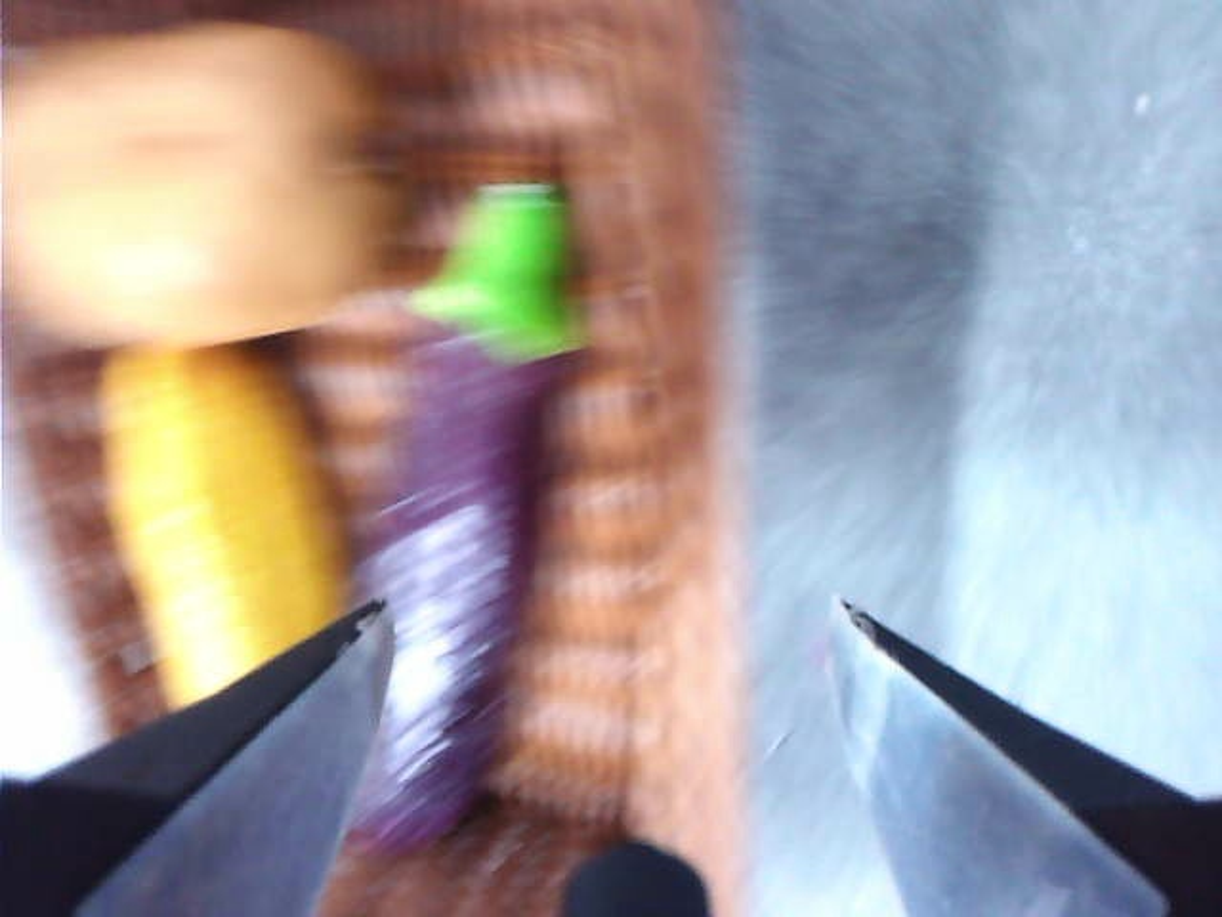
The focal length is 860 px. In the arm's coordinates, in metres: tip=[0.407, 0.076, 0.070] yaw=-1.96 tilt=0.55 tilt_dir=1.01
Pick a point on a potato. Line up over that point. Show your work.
Potato: at (197, 201)
Where the gripper would land: (774, 509)
Error right in the picture ≈ -0.076 m
Error up in the picture ≈ 0.062 m
Picture right, in the arm's axes = (cos(yaw), sin(yaw)) = (cos(-1.96), sin(-1.96)) = (-0.379, -0.925)
Picture up, in the arm's axes = (-sin(yaw), cos(yaw)) = (0.925, -0.379)
Move = error right × picture right + error up × picture up = -0.076 × (-0.379, -0.925) + 0.062 × (0.925, -0.379) = (0.086, 0.047) m
Goal = tip + move = (0.407, 0.076) + (0.086, 0.047) = (0.493, 0.123) m
Length of the move = √(0.086² + 0.047²) = 0.098 m
Lined up to begin with (within 0.02 m)? 0.098 ≥ 0.02, so no
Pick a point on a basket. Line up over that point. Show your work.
Basket: at (583, 94)
Where the gripper would land: (774, 509)
Error right in the picture ≈ -0.036 m
Error up in the picture ≈ 0.083 m
Picture right, in the arm's axes = (cos(yaw), sin(yaw)) = (cos(-1.96), sin(-1.96)) = (-0.379, -0.925)
Picture up, in the arm's axes = (-sin(yaw), cos(yaw)) = (0.925, -0.379)
Move = error right × picture right + error up × picture up = -0.036 × (-0.379, -0.925) + 0.083 × (0.925, -0.379) = (0.090, 0.002) m
Goal = tip + move = (0.407, 0.076) + (0.090, 0.002) = (0.497, 0.078) m
Length of the move = √(0.090² + 0.002²) = 0.090 m
Lined up to begin with (within 0.02 m)? 0.090 ≥ 0.02, so no
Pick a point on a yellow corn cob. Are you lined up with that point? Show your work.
Yellow corn cob: at (231, 549)
Where the gripper would land: (774, 509)
Error right in the picture ≈ -0.116 m
Error up in the picture ≈ -0.017 m
Picture right, in the arm's axes = (cos(yaw), sin(yaw)) = (cos(-1.96), sin(-1.96)) = (-0.379, -0.925)
Picture up, in the arm's axes = (-sin(yaw), cos(yaw)) = (0.925, -0.379)
Move = error right × picture right + error up × picture up = -0.116 × (-0.379, -0.925) + (-0.017) × (0.925, -0.379) = (0.028, 0.114) m
Goal = tip + move = (0.407, 0.076) + (0.028, 0.114) = (0.435, 0.190) m
Length of the move = √(0.028² + 0.114²) = 0.117 m
Lined up (within 0.02 m)? 0.117 ≥ 0.02, so no
